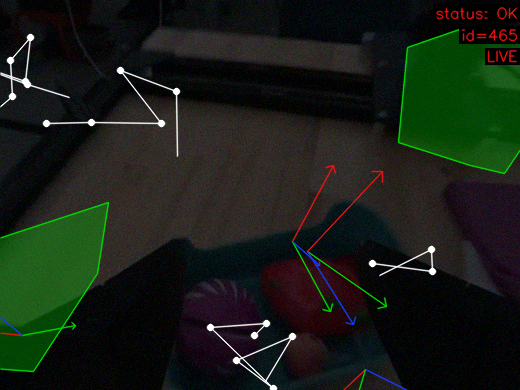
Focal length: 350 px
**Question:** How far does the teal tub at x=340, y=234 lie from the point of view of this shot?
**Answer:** 25.0 cm.

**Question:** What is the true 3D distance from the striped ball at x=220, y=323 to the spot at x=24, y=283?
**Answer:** 17.0 cm.

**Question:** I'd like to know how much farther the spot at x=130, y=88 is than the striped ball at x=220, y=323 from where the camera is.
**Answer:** 23.4 cm.

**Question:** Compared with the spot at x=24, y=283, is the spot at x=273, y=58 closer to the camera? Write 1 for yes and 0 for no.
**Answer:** 0

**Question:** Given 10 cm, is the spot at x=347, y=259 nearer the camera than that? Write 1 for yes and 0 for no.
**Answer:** 0

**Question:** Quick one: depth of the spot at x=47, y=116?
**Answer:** 177.4 cm.

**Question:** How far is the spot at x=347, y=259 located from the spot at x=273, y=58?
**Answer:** 34.2 cm.

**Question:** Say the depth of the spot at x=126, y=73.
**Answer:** 43.4 cm.

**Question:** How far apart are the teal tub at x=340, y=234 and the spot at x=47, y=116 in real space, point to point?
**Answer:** 197.5 cm.

